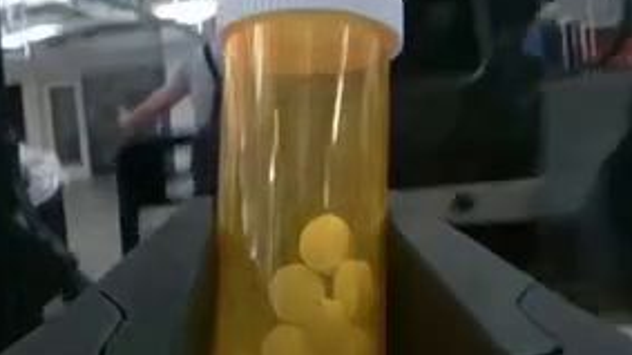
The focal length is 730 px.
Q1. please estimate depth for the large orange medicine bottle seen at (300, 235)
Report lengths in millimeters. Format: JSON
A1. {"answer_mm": 92}

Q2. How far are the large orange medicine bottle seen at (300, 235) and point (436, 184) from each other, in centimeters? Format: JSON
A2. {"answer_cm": 12}

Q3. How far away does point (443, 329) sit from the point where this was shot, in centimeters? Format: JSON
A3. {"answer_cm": 8}

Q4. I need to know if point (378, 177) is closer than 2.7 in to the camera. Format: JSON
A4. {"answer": false}

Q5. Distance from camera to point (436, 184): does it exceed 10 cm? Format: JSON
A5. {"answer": true}

